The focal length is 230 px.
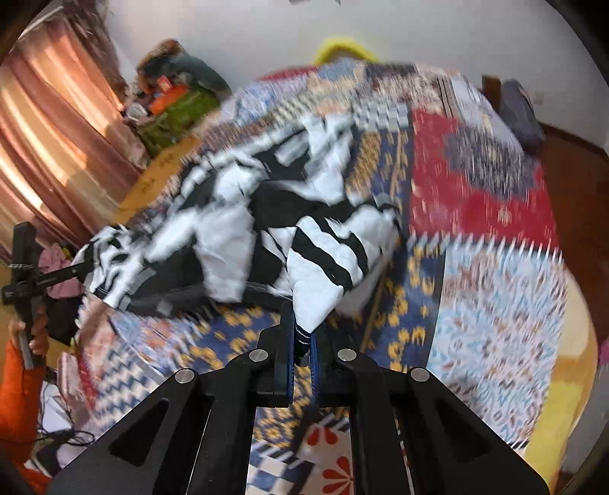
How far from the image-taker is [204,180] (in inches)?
14.22

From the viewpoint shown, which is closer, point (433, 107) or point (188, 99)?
point (433, 107)

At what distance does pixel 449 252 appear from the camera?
0.160 m

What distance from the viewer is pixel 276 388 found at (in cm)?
6.8

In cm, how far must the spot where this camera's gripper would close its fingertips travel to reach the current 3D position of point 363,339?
6.7

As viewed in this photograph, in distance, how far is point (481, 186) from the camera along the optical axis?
0.159 meters

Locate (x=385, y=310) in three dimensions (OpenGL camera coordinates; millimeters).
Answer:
(69, -45, -171)

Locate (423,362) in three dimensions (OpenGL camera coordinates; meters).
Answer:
(0.093, -0.080, -0.141)

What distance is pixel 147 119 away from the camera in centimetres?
123.5

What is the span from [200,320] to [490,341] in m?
0.233

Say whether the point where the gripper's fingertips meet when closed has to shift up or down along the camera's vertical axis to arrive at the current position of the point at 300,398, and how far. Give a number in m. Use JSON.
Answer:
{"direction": "down", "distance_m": 0.066}

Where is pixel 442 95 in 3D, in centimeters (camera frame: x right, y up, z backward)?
(31.5, 34.0, -34.8)

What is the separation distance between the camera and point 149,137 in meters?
1.410

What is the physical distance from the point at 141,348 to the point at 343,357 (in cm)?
19.9

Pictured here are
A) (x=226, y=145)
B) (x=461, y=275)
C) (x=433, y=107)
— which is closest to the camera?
(x=461, y=275)

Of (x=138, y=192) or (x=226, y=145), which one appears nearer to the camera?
(x=226, y=145)

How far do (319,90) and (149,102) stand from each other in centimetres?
156.5

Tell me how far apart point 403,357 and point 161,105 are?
1747mm

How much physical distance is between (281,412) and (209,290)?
0.102 m

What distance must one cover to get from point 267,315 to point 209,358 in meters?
0.057

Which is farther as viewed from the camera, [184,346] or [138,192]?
[138,192]

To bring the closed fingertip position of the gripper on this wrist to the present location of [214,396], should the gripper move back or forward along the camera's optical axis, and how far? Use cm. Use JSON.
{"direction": "back", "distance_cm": 6.8}

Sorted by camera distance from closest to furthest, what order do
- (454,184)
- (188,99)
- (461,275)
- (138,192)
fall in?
(461,275)
(454,184)
(138,192)
(188,99)

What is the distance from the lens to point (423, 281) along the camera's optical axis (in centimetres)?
16.7

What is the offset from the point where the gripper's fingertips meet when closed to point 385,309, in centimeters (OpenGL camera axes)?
(6.8, -0.8, -4.2)

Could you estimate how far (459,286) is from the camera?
14.9cm

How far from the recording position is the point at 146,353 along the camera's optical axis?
16.9cm
